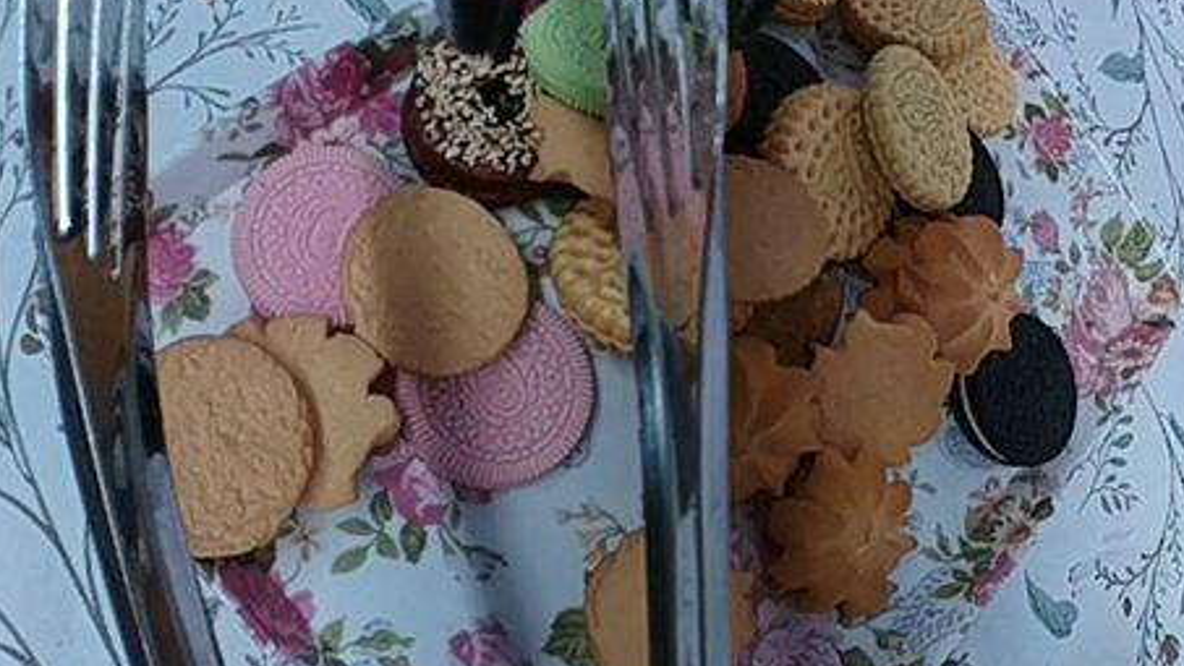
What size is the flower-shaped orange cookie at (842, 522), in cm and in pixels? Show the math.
Actual size ≈ 3.7 cm
Edges: (826, 610), (854, 464)
Apparent size = √((854 − 826)² + (610 − 464)²) = 149 px
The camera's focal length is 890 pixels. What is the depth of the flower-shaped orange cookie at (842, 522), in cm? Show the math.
Depth = focal length × actual size / apparent size = 890 × 3.7 / 149 = 22.1 cm
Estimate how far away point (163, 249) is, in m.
0.171
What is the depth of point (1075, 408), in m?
0.260
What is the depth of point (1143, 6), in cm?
35.2
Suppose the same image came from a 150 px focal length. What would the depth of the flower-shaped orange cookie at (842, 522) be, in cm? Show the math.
Depth = focal length × actual size / apparent size = 150 × 3.7 / 149 = 3.7 cm
